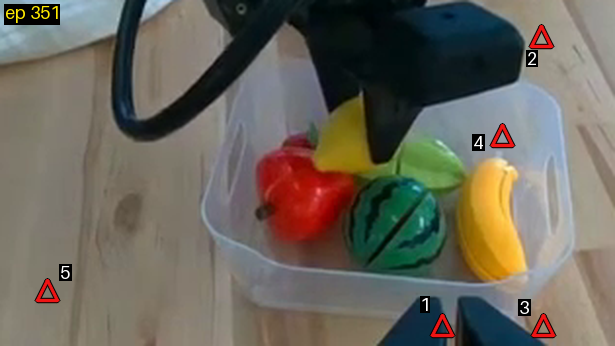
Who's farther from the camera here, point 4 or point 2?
point 2
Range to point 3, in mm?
372
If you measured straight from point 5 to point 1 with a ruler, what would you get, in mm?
364
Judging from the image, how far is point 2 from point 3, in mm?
297
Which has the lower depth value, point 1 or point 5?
point 1
